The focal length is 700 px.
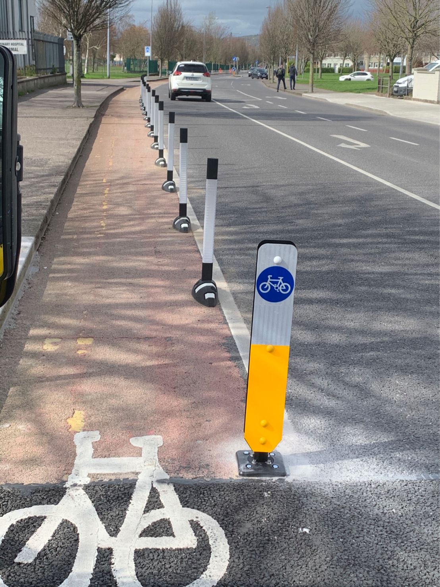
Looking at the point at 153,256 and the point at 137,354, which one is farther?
the point at 153,256

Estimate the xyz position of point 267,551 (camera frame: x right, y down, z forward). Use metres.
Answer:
(0.17, 0.95, 2.58)

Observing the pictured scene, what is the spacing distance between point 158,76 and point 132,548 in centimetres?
7806

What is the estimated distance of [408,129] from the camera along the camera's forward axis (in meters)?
21.6

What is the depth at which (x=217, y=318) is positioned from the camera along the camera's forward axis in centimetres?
501

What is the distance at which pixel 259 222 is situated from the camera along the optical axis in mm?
8141

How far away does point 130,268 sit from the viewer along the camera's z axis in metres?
6.16

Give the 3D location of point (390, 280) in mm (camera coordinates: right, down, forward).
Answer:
(1491, -109, 6062)

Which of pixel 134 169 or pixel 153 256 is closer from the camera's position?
pixel 153 256

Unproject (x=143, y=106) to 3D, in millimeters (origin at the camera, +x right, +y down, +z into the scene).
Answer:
(-2626, -6453, 24016)

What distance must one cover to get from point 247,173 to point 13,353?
8.16m

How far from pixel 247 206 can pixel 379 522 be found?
6.61 metres

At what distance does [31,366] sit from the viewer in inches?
161

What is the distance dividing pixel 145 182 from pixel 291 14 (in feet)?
215

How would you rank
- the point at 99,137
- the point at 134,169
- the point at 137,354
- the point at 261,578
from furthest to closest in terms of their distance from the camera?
1. the point at 99,137
2. the point at 134,169
3. the point at 137,354
4. the point at 261,578

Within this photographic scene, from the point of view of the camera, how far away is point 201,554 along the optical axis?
2.54m

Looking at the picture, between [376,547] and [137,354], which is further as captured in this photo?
[137,354]

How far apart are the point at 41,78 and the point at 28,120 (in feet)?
58.9

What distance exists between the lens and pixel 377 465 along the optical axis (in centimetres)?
318

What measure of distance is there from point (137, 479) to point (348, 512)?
2.92 feet

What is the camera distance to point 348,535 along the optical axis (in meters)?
2.68

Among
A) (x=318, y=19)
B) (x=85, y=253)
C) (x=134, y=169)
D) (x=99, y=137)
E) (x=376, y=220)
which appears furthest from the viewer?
(x=318, y=19)

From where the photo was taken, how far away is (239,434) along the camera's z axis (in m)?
3.41
